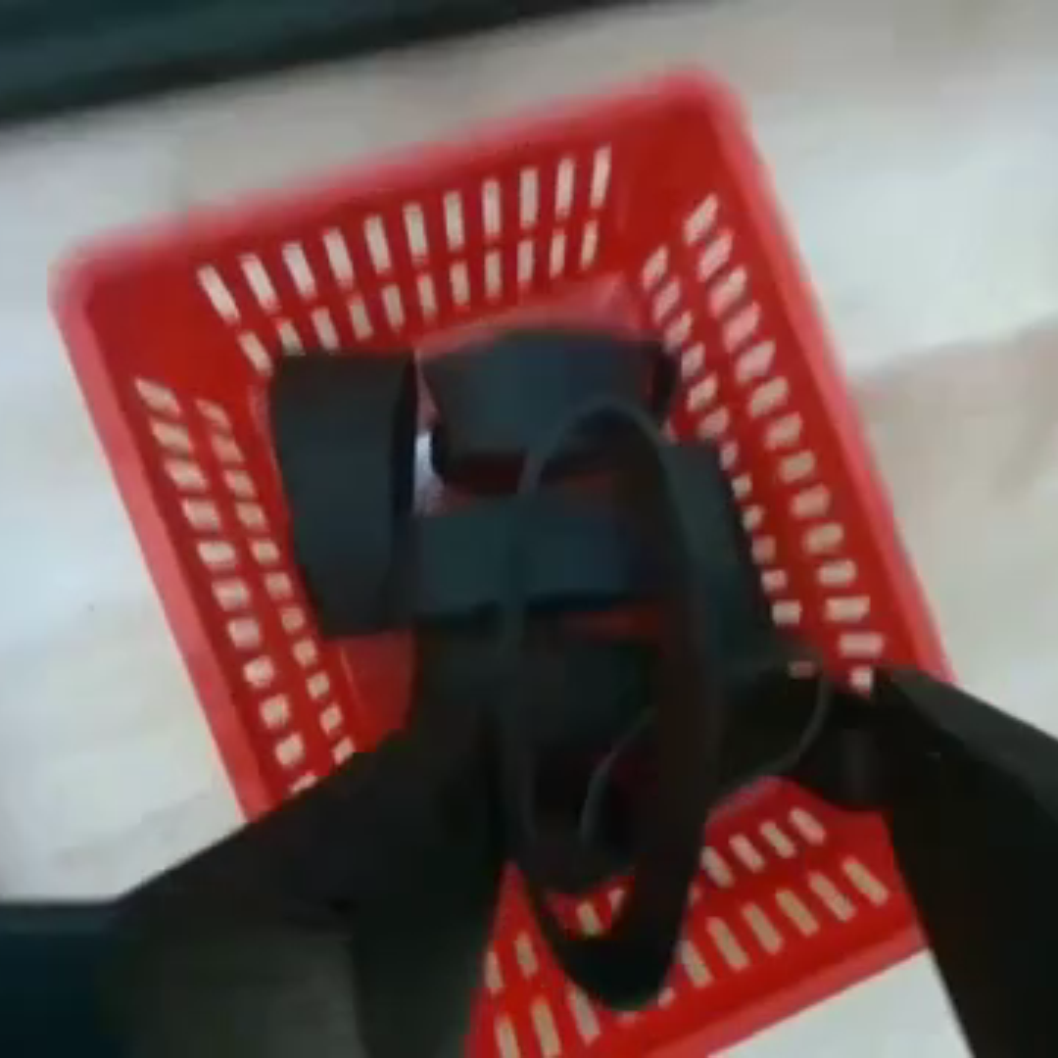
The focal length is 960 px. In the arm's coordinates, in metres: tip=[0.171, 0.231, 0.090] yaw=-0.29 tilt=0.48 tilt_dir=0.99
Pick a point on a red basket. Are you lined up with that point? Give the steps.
Red basket: at (201, 324)
Going straight down, the gripper lands at: (616, 682)
Error right in the image ≈ -0.074 m
Error up in the image ≈ 0.062 m
Image right, in the arm's axes = (cos(yaw), sin(yaw)) = (cos(-0.29), sin(-0.29)) = (0.958, -0.286)
Image up, in the arm's axes = (-sin(yaw), cos(yaw)) = (0.286, 0.958)
Move = error right × image right + error up × image up = -0.074 × (0.958, -0.286) + 0.062 × (0.286, 0.958) = (-0.053, 0.081) m
Goal = tip + move = (0.171, 0.231) + (-0.053, 0.081) = (0.118, 0.312) m
Length of the move = √((-0.053)² + 0.081²) = 0.097 m
Lined up (within 0.02 m)? 0.097 ≥ 0.02, so no
